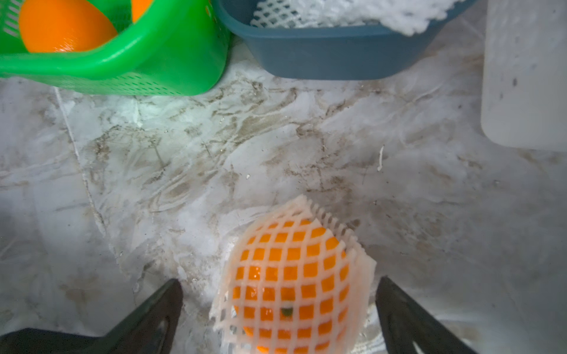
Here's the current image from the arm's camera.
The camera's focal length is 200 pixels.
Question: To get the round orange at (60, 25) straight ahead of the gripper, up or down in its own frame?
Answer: Up

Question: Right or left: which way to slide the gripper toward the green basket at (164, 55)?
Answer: Left

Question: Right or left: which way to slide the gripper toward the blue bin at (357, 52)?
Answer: Right

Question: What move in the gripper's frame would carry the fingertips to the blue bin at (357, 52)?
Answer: Right: 4.8 cm; up: 9.7 cm; forward: 8.3 cm

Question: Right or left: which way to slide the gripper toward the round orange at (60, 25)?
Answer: Left

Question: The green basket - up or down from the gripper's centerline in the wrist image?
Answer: Up

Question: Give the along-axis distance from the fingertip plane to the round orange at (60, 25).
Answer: 14.6 cm

